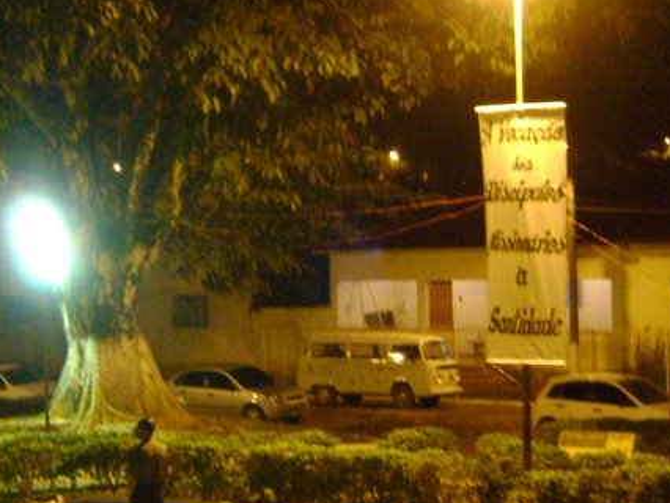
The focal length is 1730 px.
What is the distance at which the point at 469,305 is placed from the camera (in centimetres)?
4881

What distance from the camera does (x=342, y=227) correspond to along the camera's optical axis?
161ft

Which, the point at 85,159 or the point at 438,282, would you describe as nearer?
the point at 85,159

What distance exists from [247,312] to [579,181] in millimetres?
11172

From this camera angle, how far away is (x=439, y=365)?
138 feet

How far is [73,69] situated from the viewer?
88.8 feet

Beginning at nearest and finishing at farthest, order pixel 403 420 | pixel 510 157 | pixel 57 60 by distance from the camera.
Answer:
1. pixel 510 157
2. pixel 57 60
3. pixel 403 420

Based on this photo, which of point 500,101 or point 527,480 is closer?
point 527,480

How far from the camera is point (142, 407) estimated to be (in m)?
30.8

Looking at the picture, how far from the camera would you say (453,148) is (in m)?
64.8

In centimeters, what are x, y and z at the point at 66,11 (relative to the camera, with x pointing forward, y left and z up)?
(2384, 371, 333)

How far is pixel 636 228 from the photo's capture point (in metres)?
46.1

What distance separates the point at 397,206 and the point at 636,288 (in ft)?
21.2

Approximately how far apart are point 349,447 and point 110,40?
7.20m

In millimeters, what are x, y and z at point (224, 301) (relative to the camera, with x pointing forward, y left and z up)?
(50852, 3262, -1457)

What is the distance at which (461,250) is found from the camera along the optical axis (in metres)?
48.2

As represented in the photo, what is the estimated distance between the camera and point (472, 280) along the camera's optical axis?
159ft

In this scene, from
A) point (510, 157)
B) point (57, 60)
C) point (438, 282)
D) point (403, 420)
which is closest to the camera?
point (510, 157)

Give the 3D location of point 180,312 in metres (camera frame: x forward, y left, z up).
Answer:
(52.00, 4.67, -1.82)

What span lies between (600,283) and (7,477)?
24.7 meters

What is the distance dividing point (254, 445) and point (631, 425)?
6.47 m

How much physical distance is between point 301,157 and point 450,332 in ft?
56.6
